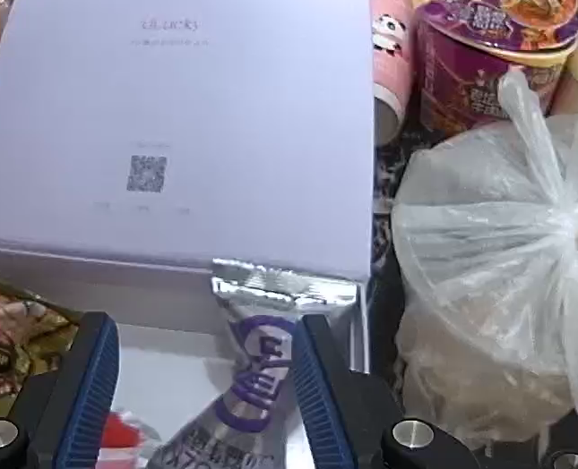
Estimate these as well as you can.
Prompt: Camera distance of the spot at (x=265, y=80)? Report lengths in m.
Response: 0.278 meters.

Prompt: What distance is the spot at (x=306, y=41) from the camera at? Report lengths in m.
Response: 0.283 meters.

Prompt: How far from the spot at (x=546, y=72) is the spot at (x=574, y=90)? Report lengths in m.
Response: 0.040 meters.

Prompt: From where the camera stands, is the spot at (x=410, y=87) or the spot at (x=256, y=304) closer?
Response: The spot at (x=256, y=304).

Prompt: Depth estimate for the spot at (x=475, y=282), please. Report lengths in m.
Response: 0.215 meters.

